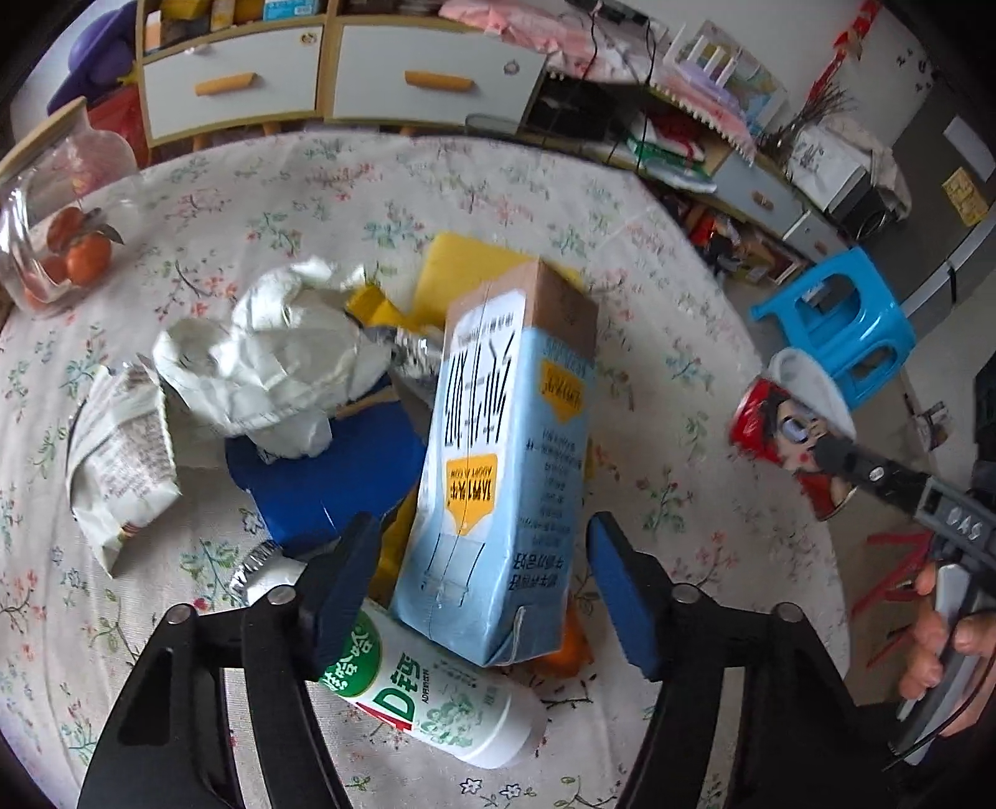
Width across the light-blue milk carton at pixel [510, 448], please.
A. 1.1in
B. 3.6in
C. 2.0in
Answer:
C
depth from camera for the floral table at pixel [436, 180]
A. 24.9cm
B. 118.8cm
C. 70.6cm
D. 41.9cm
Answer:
A
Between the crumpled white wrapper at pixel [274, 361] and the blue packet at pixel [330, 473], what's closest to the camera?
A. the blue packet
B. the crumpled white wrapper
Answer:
B
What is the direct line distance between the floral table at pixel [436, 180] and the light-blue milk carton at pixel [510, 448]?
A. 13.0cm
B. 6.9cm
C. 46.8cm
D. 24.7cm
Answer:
D
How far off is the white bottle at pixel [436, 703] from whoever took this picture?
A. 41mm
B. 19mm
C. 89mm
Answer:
C
